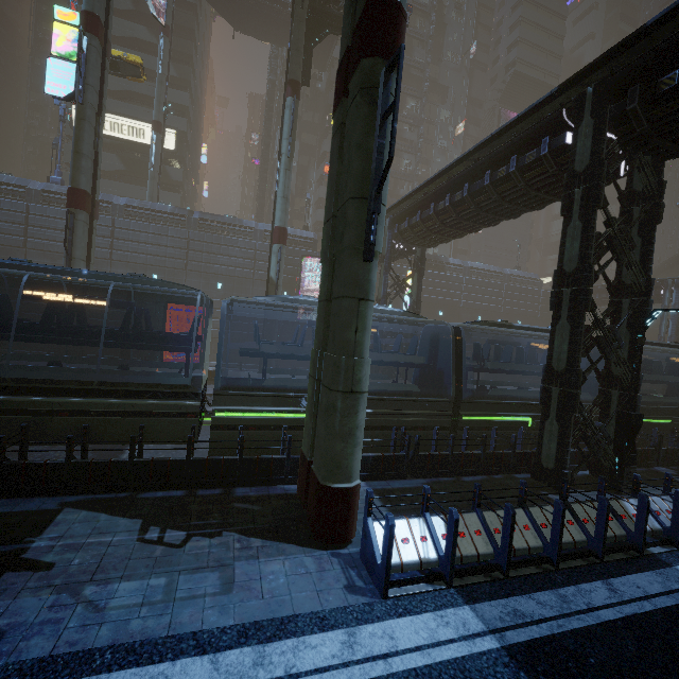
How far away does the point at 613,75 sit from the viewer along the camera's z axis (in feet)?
30.3

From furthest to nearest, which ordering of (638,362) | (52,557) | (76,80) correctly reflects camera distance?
1. (76,80)
2. (638,362)
3. (52,557)

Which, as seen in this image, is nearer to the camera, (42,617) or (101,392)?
(42,617)

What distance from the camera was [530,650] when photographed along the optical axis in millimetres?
4680

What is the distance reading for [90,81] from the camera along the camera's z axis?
17703mm

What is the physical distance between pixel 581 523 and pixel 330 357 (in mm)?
6484

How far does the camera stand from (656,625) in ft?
17.5

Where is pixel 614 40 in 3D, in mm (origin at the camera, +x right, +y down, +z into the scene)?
(54992, -59654, 67812)

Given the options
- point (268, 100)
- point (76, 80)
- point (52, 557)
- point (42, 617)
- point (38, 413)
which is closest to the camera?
point (42, 617)

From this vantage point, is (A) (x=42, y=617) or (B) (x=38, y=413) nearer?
(A) (x=42, y=617)

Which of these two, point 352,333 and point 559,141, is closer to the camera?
point 352,333

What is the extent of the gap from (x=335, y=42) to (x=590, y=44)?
6491 cm

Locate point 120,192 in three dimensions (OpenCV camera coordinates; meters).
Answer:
(-25.27, -16.95, 39.16)

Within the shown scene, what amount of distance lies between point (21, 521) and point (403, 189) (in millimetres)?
54146

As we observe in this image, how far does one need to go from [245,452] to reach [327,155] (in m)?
44.2

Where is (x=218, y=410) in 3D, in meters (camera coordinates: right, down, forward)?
(-3.42, 1.99, 9.57)

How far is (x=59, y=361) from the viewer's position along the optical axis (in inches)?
399

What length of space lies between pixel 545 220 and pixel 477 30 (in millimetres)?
39298

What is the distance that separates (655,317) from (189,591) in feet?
44.2

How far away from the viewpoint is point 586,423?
10102mm

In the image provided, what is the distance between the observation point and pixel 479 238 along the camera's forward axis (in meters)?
54.8

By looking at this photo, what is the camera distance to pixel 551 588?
5953 millimetres

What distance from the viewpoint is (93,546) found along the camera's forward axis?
5879mm
